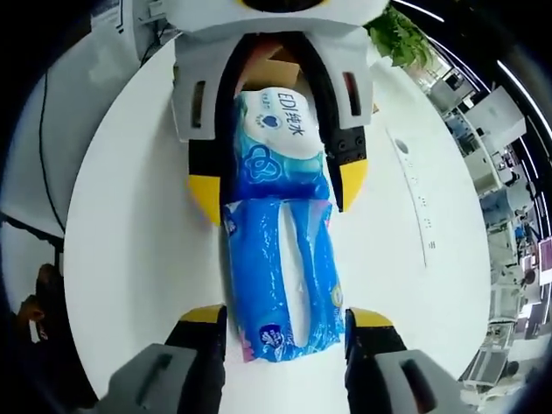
lens-to-spot at pixel (392, 110) distance = 14.5 inches
distance between the spot at pixel (193, 324) and the spot at pixel (180, 129) = 4.0 inches
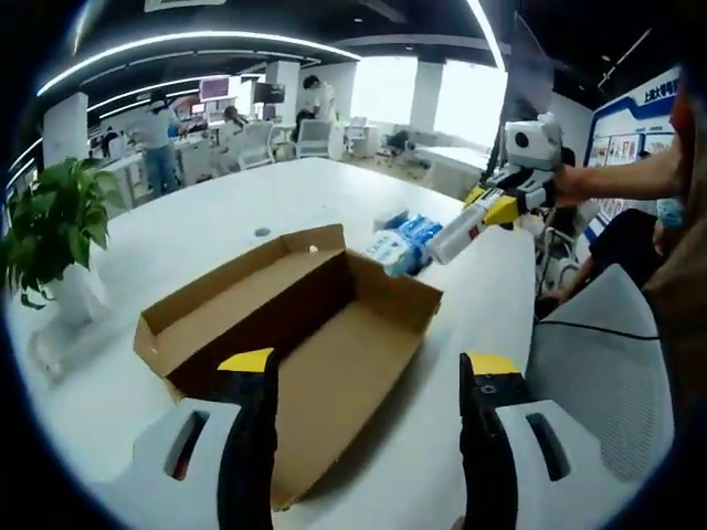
lens-to-spot at pixel (546, 350) distance = 11.2 inches
distance between the spot at pixel (409, 130) and the spot at pixel (228, 96) = 145.6 inches
